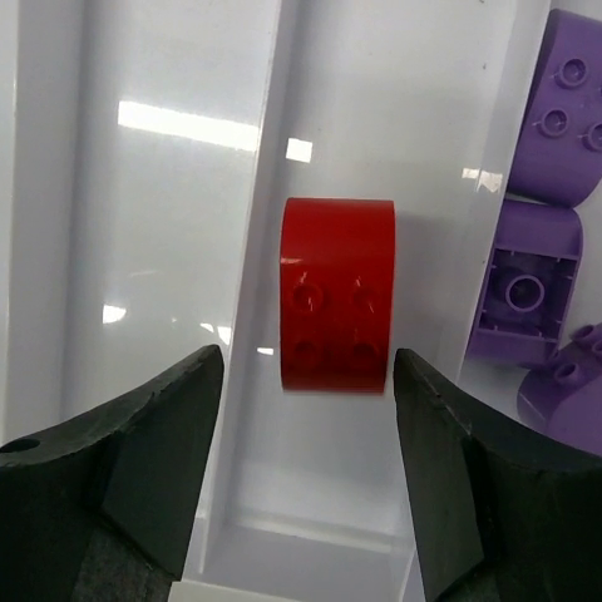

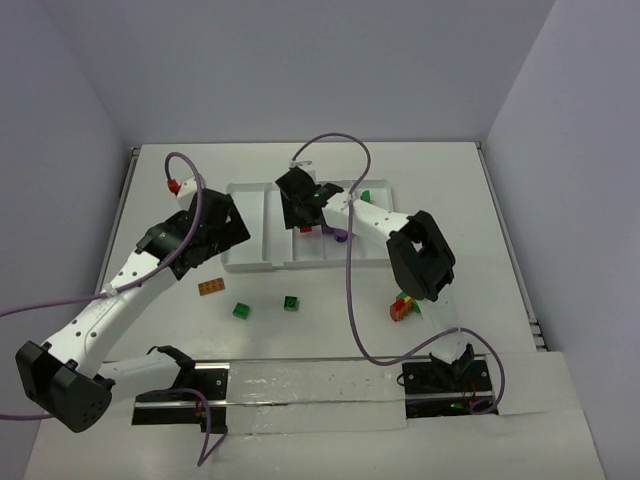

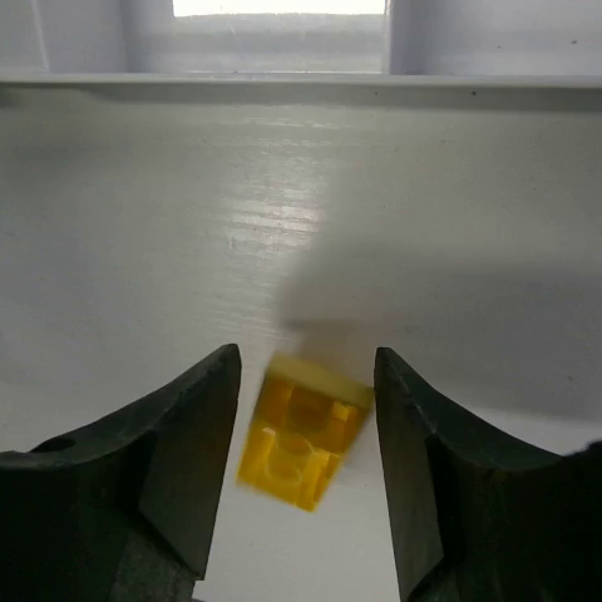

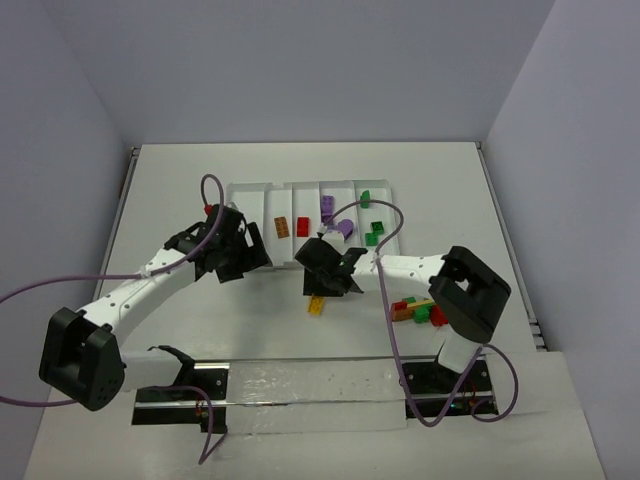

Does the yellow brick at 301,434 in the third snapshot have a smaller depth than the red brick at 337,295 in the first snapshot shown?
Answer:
nope
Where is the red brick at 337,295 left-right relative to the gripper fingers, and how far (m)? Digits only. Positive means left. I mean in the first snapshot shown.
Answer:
-0.009
